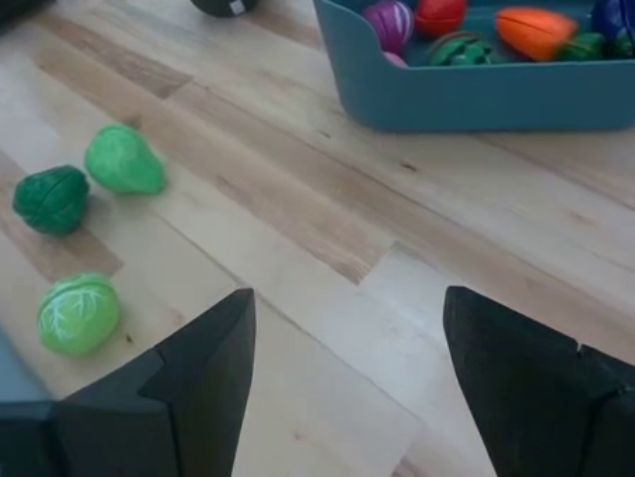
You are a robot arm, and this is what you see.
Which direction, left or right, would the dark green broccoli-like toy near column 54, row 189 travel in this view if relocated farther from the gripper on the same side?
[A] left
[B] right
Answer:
A
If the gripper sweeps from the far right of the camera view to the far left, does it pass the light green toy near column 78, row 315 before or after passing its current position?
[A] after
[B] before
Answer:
A
